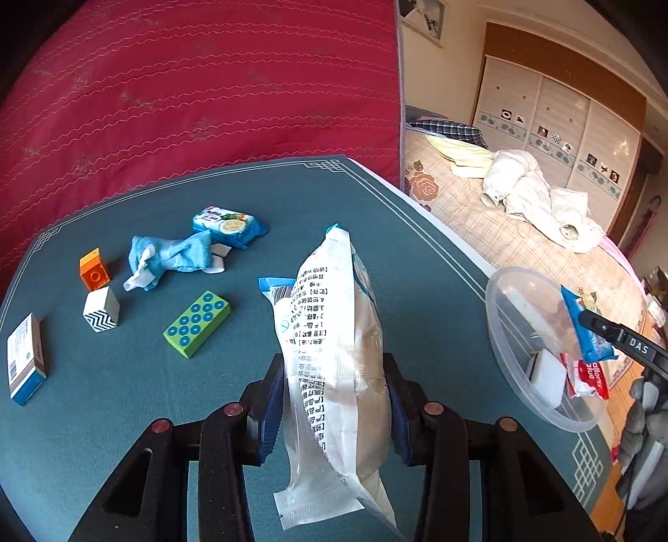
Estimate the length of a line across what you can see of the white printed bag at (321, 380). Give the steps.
Actual size ≈ 4.0 cm
Opposite edges: (284, 383), (384, 376)
Size in pixels = √((384 - 284)² + (383 - 376)²) = 100 px
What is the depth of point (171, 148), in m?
0.430
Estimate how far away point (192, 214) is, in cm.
32.4
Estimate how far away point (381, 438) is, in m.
0.084
